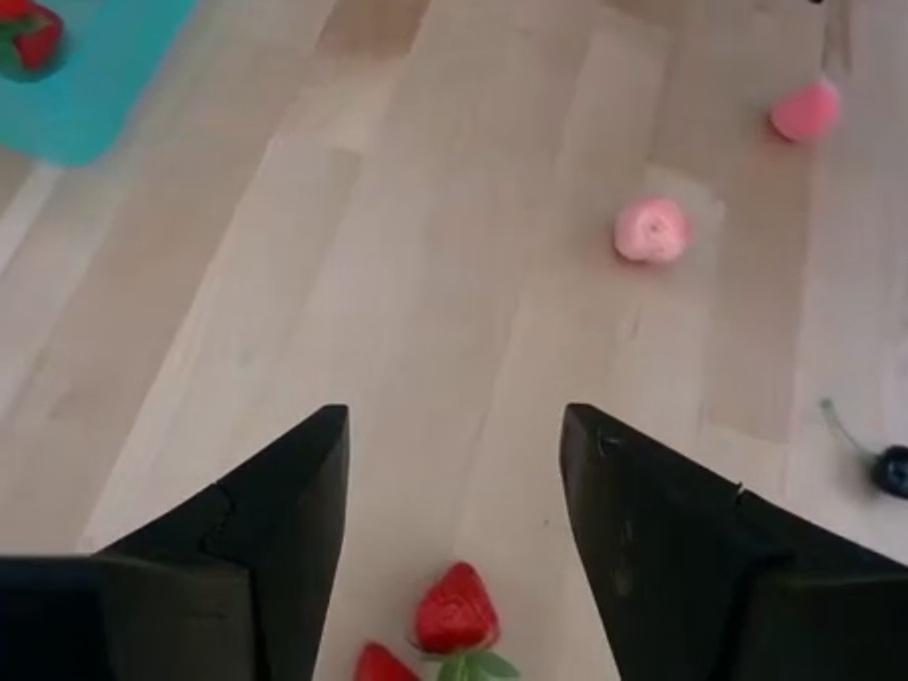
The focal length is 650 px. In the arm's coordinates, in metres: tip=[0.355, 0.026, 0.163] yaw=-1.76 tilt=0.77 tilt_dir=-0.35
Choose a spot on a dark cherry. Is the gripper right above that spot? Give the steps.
Dark cherry: pixel (904, 473)
Where the gripper would land: (366, 538)
Gap right in the image ≈ 0.237 m
Gap up in the image ≈ 0.027 m
Image right, in the arm's axes = (cos(yaw), sin(yaw)) = (cos(-1.76), sin(-1.76)) = (-0.188, -0.982)
Image up, in the arm's axes = (-sin(yaw), cos(yaw)) = (0.982, -0.188)
Move = gap right * image right + gap up * image up = 0.237 * (-0.188, -0.982) + 0.027 * (0.982, -0.188) = (-0.018, -0.238) m
New position = tip + move = (0.355, 0.026) + (-0.018, -0.238) = (0.337, -0.212) m
Length of the move = sqrt((-0.018)^2 + (-0.238)^2) = 0.239 m
Lined up (within 0.02 m)? 0.239 >= 0.02, so no
